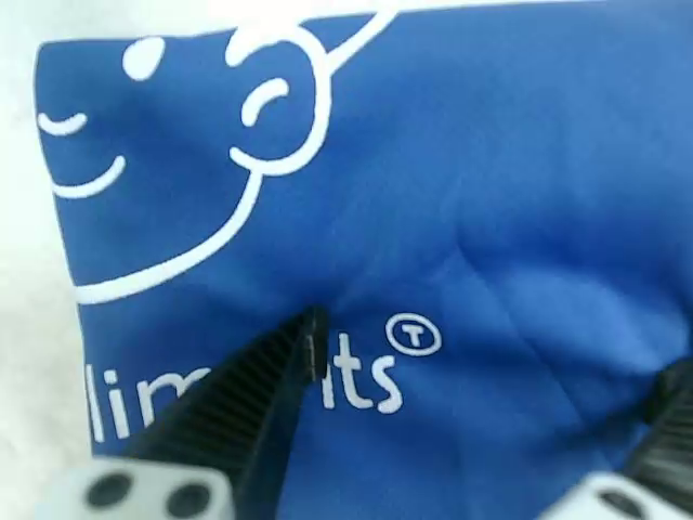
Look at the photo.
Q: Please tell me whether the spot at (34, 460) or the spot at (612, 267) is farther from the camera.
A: The farther one is the spot at (34, 460).
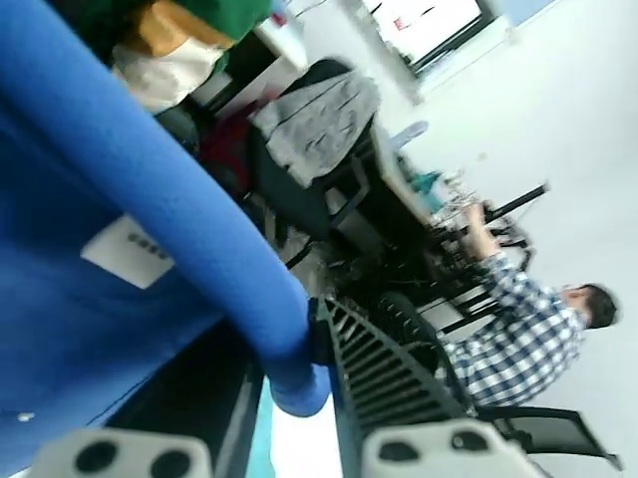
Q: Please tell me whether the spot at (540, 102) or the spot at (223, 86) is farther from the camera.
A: The farther one is the spot at (540, 102).
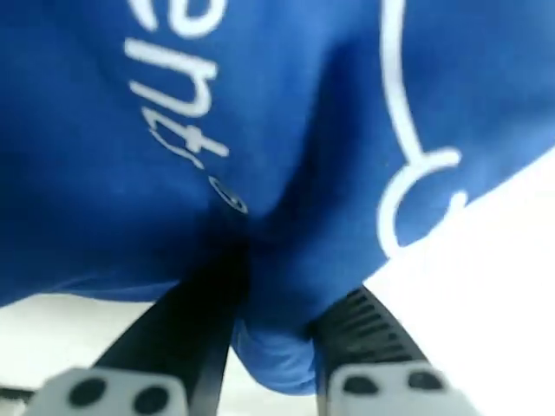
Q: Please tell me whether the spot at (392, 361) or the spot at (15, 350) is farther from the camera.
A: The farther one is the spot at (15, 350).
